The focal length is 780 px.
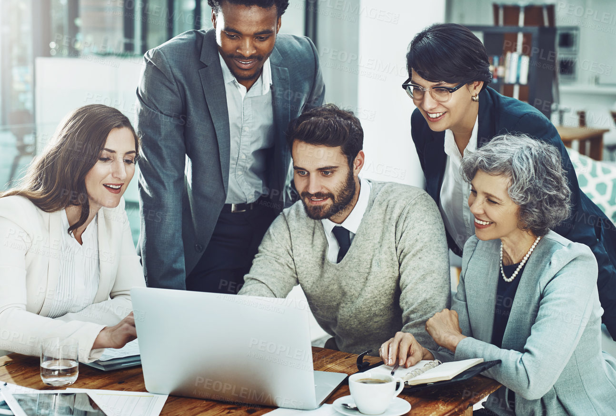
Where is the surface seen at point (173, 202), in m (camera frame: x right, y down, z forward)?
(-0.39, -0.02, 2.28)

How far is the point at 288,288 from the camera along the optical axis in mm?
2149

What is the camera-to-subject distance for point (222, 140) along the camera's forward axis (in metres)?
2.29

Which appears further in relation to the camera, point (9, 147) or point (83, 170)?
point (9, 147)

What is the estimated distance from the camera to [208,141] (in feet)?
7.54

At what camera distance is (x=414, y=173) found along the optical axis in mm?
4915

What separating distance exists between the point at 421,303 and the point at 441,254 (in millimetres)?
154

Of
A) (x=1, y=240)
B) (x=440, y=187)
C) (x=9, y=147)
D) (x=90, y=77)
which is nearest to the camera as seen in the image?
(x=1, y=240)

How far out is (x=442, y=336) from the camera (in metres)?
1.73

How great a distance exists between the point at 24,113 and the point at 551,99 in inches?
184

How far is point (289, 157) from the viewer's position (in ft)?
8.46

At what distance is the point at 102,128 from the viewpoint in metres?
2.02

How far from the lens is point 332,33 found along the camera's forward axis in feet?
32.0

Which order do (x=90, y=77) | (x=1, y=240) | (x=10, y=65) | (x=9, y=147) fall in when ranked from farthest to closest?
(x=10, y=65)
(x=90, y=77)
(x=9, y=147)
(x=1, y=240)

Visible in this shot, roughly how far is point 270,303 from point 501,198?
69 centimetres

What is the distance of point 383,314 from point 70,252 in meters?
0.84

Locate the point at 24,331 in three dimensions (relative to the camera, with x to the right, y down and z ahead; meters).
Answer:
(-0.63, 0.27, 1.71)

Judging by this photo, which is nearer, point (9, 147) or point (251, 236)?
point (251, 236)

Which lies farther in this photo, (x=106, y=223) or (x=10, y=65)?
(x=10, y=65)

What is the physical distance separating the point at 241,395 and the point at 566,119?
7689 millimetres

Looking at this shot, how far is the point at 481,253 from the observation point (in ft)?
6.24

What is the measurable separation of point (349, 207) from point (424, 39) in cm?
49

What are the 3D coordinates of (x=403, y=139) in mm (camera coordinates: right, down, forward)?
(587, -418, 4781)
